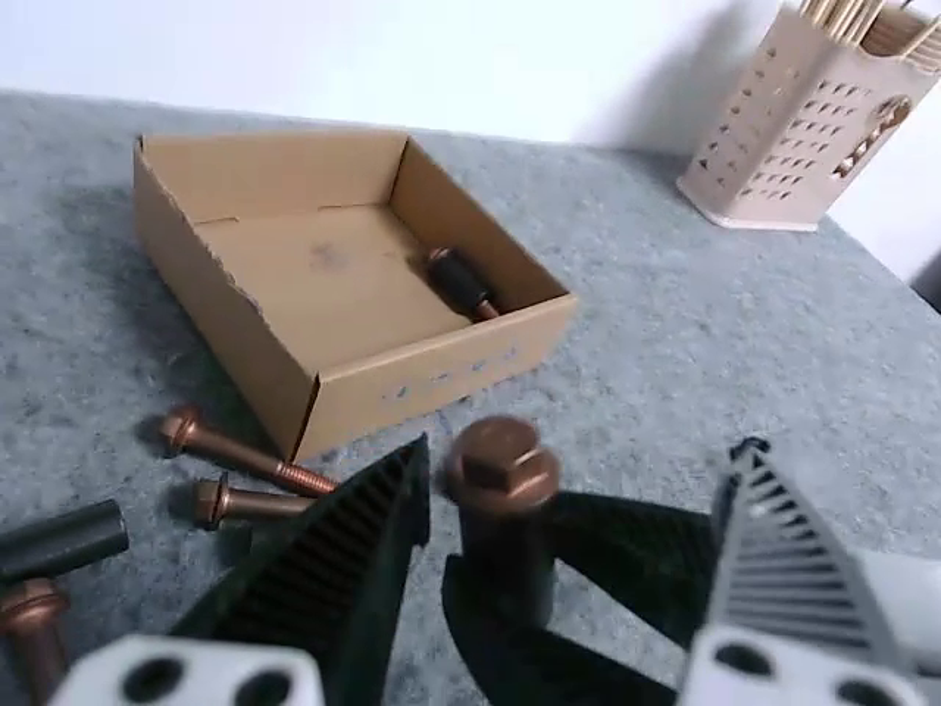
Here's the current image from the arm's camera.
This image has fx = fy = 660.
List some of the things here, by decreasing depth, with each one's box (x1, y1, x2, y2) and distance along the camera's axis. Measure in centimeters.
- beige plastic utensil holder: [676, 7, 938, 231]; 49.5 cm
- brown cardboard box: [134, 131, 576, 459]; 34.7 cm

